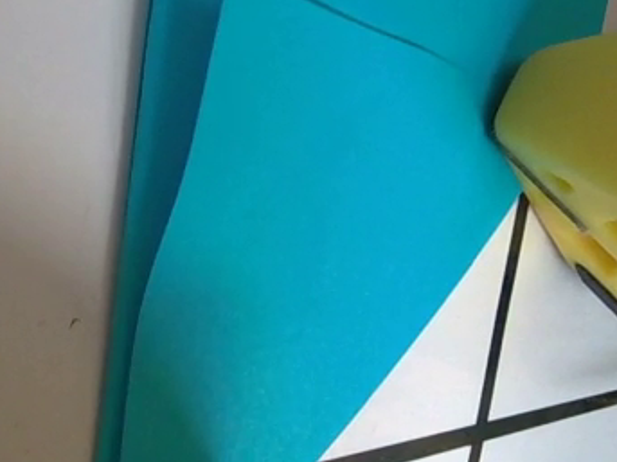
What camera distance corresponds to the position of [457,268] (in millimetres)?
120

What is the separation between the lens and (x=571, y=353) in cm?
15.7

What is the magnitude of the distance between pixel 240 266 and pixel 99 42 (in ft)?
0.10

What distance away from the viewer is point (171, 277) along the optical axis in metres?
0.08

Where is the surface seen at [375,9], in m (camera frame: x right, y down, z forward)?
(0.008, -0.029, 0.099)

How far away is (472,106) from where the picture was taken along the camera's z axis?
11.6 centimetres

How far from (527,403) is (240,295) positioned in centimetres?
8.3

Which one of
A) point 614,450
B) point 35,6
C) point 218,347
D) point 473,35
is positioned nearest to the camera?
point 35,6

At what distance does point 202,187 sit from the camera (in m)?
0.08

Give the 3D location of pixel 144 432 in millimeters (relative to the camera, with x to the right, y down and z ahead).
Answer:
(-19, 24, 82)

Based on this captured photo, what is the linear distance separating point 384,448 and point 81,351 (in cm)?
6.0

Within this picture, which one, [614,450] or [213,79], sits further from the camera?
[614,450]

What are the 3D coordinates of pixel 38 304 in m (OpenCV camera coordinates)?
(-0.028, 0.008, 0.070)

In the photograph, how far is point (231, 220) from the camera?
0.09 m

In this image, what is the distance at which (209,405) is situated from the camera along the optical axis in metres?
0.09

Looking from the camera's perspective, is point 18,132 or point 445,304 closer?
point 18,132

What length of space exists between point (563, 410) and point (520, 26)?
0.276 ft

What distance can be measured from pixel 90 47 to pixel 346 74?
0.04 metres

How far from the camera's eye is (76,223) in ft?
0.24

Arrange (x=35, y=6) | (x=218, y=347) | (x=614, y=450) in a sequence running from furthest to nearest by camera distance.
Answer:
(x=614, y=450)
(x=218, y=347)
(x=35, y=6)

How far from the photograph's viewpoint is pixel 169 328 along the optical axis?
0.08 metres

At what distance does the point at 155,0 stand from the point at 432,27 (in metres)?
0.05
